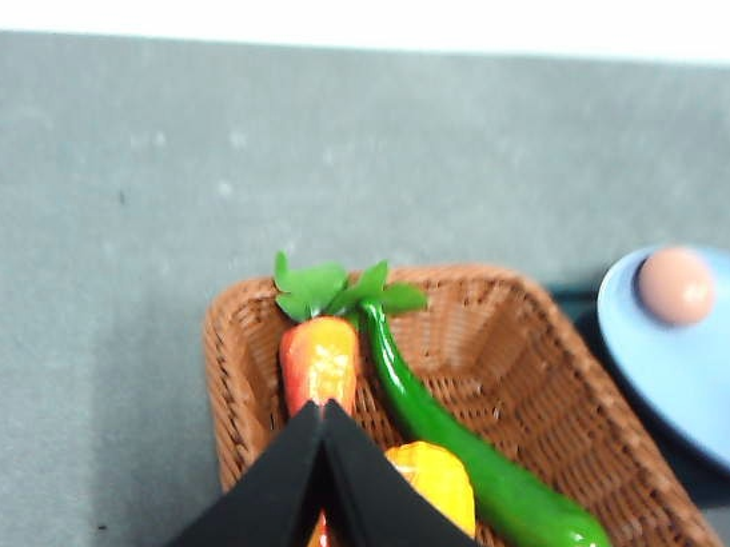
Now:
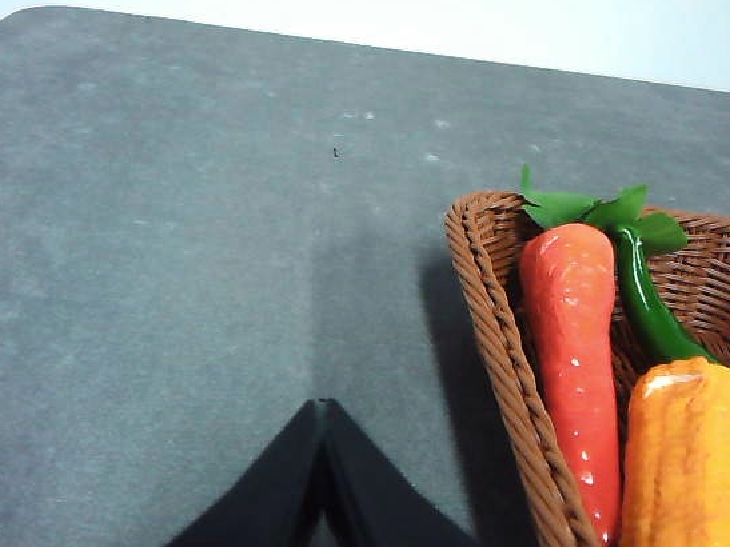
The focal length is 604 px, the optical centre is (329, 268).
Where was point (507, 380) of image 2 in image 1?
hidden
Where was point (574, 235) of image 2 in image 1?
[318, 333]
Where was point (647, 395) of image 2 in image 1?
hidden
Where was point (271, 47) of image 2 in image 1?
[49, 54]
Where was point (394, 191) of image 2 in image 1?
[184, 240]
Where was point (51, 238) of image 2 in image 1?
out of view
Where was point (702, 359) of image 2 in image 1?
[421, 447]
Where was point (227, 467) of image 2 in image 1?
out of view
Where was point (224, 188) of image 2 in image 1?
out of view
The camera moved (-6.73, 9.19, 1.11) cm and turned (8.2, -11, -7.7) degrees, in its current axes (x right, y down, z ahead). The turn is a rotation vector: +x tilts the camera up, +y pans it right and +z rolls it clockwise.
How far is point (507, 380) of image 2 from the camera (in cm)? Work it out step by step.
Same point in image 1: hidden, so can't triangulate
Estimated depth ≈ 20.6 cm
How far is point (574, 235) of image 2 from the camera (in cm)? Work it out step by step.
Same point in image 1: (318, 333)
Lens distortion: small
Corrected for the turn = (318, 333) rotated by (-8.2, 11, 7.7) degrees = (421, 430)
Parallax in y = 430 - 235 = 195 px
Pixels from centre = 430 - 268 = 162 px
Depth = (focal length × move down - pixels from centre × move ahead) / parallax = (604 × 9.19 - 162 × 1.11) / 195 = (5550.76 - 179.82) / 195 = 5370.94 / 195 = 27.5 cm
